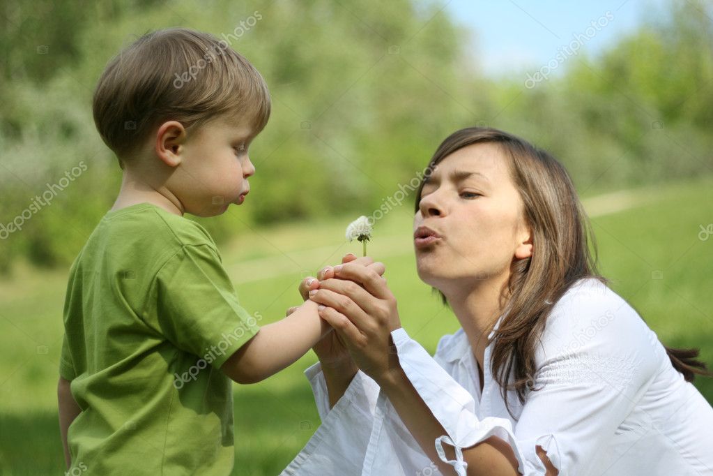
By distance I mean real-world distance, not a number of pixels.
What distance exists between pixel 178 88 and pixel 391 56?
20.1 m

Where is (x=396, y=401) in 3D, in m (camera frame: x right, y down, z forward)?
(0.12, 0.50, 2.43)

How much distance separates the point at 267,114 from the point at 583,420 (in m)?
1.34

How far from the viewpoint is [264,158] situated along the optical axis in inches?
607

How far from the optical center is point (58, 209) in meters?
11.5

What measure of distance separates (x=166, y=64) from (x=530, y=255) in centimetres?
144

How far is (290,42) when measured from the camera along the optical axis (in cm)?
1764

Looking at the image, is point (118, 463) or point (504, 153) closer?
point (118, 463)

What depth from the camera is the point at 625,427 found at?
2598 millimetres

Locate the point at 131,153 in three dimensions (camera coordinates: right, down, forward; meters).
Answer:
(-0.65, -0.24, 2.28)

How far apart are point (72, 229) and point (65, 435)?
9.73 metres

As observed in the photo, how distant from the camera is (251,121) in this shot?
91.0 inches

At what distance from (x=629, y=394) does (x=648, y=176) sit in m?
16.3

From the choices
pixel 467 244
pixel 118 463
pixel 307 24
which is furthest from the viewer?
pixel 307 24

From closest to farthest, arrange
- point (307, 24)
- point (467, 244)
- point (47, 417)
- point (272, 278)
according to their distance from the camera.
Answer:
point (467, 244) → point (47, 417) → point (272, 278) → point (307, 24)

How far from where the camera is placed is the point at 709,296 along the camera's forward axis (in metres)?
8.40

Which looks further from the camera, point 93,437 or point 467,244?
point 467,244

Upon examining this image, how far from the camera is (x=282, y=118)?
16250 millimetres

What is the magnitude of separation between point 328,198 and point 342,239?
1503 millimetres

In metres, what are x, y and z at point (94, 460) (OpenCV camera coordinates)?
(-0.69, 0.59, 2.08)

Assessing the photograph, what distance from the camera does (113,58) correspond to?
2.32 m

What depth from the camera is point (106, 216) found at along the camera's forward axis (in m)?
2.22

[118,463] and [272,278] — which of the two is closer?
[118,463]
